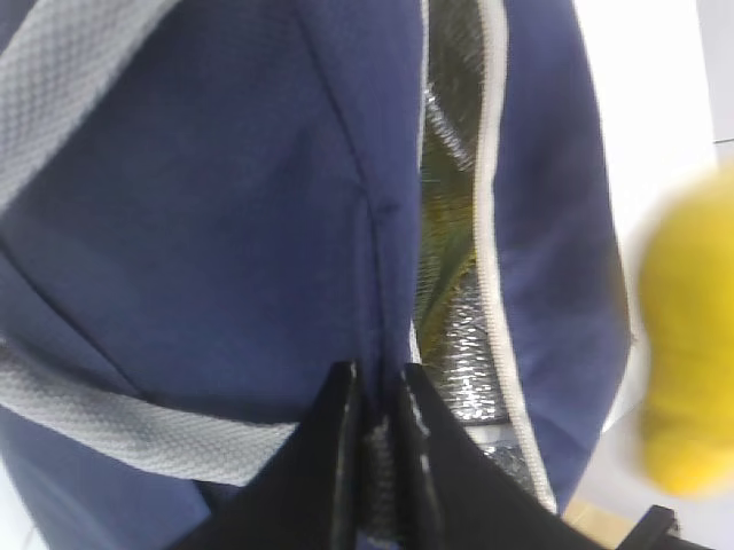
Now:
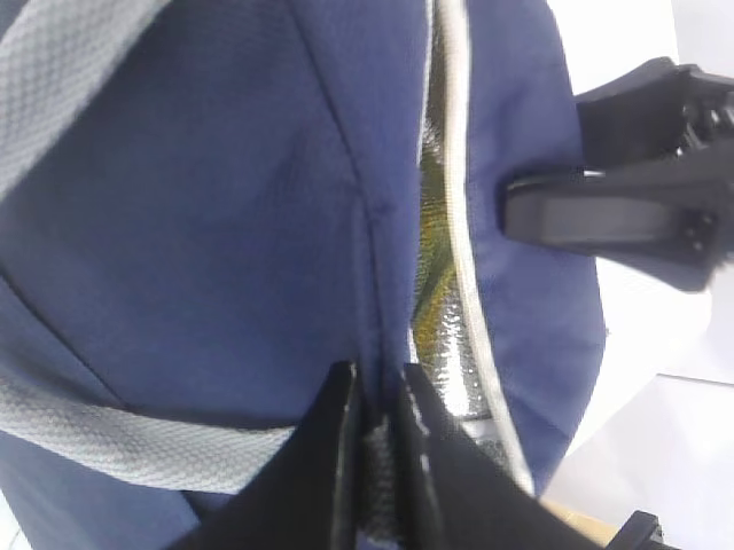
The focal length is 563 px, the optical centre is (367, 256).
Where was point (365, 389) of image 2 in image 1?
on the gripper
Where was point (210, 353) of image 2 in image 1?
[213, 346]
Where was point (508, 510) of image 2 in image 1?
on the gripper
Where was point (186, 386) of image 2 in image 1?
[189, 378]
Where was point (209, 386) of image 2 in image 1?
[212, 379]
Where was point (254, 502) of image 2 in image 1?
on the gripper
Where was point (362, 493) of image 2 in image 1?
on the gripper
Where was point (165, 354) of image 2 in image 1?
[169, 346]
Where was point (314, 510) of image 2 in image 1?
on the gripper
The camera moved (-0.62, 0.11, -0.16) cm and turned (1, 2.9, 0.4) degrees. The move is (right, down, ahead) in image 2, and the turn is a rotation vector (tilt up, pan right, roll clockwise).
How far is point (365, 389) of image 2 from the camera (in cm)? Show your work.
Match in image 1: it moves with the camera, so can't triangulate
Depth by eye ≈ 10.6 cm
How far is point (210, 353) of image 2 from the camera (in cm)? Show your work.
Match in image 1: (213, 346)
Lens distortion: small
Without the rotation = (213, 346) rotated by (-1, -2.9, -0.4) degrees = (182, 359)
Shift in x = 182 − 210 = -28 px
Pixels from centre = 182 − 367 = -185 px
Depth = (focal length × move right − pixels from centre × move ahead) ÷ shift = (563 × (-0.62) − (-185) × (-0.16)) ÷ (-28) = (-349.06 − 29.6) ÷ (-28) = -378.66 ÷ (-28) = 13.5 cm
